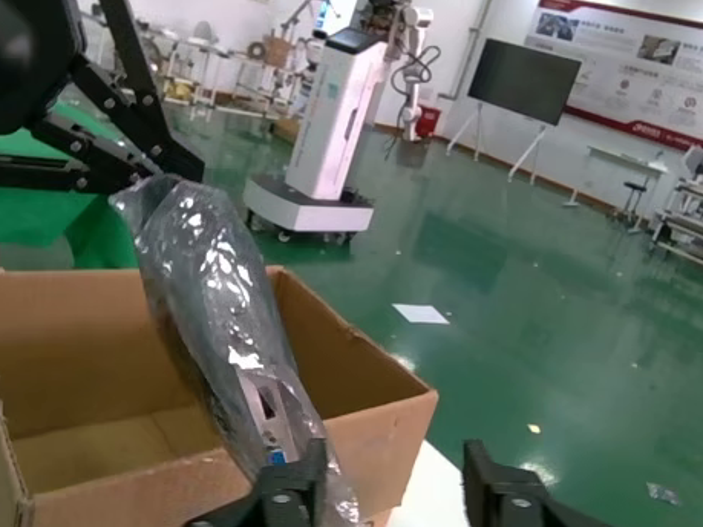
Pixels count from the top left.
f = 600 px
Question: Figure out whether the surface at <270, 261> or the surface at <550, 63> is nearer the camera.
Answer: The surface at <270, 261>.

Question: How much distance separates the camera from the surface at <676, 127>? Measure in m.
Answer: 6.19m or so.

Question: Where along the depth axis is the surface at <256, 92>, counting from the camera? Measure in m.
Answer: Its depth is about 5.93m.

